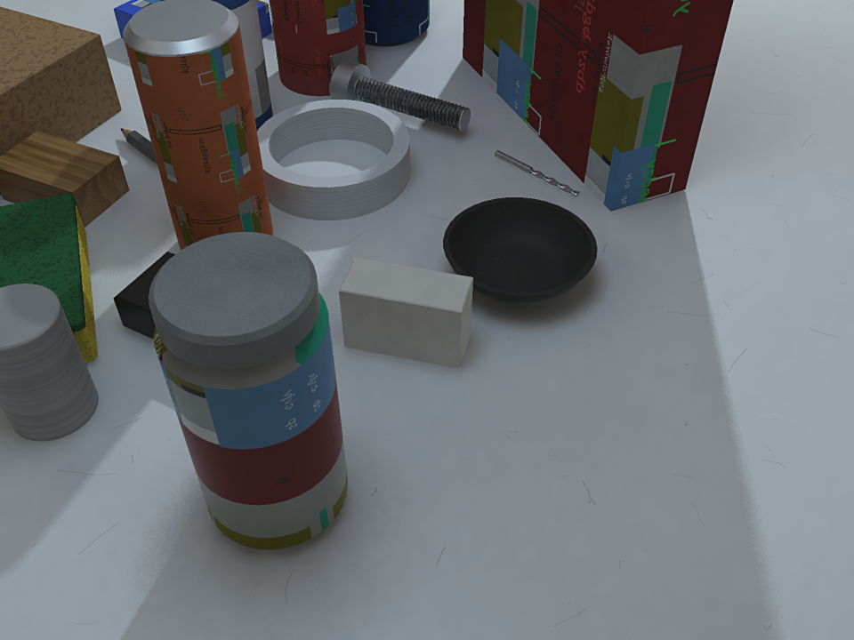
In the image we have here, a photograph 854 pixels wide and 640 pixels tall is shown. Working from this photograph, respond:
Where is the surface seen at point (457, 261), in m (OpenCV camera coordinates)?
(0.016, -0.031, 0.461)

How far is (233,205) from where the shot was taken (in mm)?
449

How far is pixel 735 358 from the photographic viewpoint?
1.410 ft

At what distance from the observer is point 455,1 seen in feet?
2.344

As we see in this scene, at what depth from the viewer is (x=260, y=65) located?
0.545 metres

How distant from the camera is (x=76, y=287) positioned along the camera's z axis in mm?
427

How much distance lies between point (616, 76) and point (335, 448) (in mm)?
263

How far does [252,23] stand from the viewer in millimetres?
524

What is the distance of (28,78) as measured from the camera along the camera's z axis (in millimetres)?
517

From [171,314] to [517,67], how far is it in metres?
0.366

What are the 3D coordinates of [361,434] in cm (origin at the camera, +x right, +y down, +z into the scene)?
(-3.0, 5.3, 39.7)

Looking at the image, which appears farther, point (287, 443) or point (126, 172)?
point (126, 172)

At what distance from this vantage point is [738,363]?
428mm

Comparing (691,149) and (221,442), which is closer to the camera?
(221,442)

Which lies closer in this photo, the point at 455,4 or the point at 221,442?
the point at 221,442

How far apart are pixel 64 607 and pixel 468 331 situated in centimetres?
21.6

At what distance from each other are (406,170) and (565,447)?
0.702 ft
